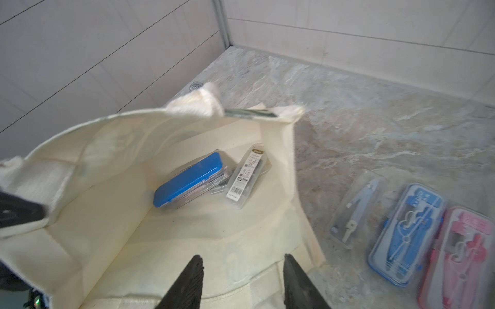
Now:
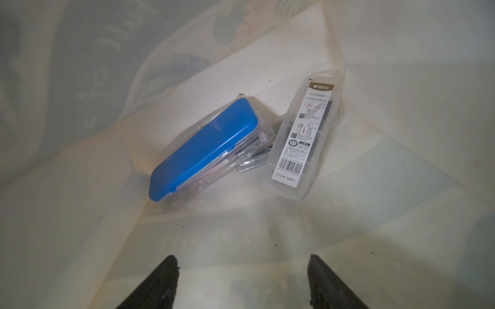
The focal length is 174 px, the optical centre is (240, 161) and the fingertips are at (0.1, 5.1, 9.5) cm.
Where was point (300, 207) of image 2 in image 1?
[240, 212]
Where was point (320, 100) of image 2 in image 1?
[256, 158]
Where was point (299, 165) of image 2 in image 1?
[240, 190]
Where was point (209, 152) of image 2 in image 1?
[194, 180]
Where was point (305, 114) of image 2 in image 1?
[247, 165]
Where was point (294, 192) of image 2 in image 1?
[237, 204]
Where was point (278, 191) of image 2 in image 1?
[230, 204]
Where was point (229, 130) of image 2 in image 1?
[207, 169]
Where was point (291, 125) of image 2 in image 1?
[240, 169]
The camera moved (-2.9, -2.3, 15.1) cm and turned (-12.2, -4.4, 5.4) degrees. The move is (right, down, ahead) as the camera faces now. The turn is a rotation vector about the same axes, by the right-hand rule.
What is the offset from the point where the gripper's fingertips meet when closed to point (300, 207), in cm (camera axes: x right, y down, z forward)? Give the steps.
In image 1: (240, 212)
Lens distortion: small
With the camera's turn undone = (240, 212) rotated by (12.2, 4.4, -5.4) degrees = (256, 173)
Shift in x = 256 - 300 = -44 px
Pixels from centre = 256 - 240 = 16 px
Depth = (focal length * move right - pixels from centre * move ahead) / shift = (174 * (-2.9) - 16 * 15.1) / (-44) = (-504.6 - 241.6) / (-44) = -746.2 / (-44) = 17.0 cm
Right of the camera ~ 5.9 cm
Down from the camera ~ 4.2 cm
From the fingertips = (right, down, depth) - fingertips = (5.9, 4.2, 17.0) - (0.1, 5.1, 9.5) = (5.8, -0.9, 7.5) cm
Between the fingers? no
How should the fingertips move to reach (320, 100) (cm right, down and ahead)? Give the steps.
In image 1: (256, 158)
Lens distortion: small
With the camera's turn undone = (256, 158) rotated by (12.2, 4.4, -5.4) degrees = (268, 118)
Shift in x = 268 - 320 = -52 px
Pixels from centre = 268 - 240 = 28 px
Depth = (focal length * move right - pixels from centre * move ahead) / shift = (174 * (-2.9) - 28 * 15.1) / (-52) = (-504.6 - 422.8) / (-52) = -927.4 / (-52) = 17.8 cm
Right of the camera ~ 8.2 cm
Down from the camera ~ -5.8 cm
From the fingertips = (right, down, depth) - fingertips = (8.2, -5.8, 17.8) - (0.1, 5.1, 9.5) = (8.1, -10.9, 8.3) cm
Between the fingers? no
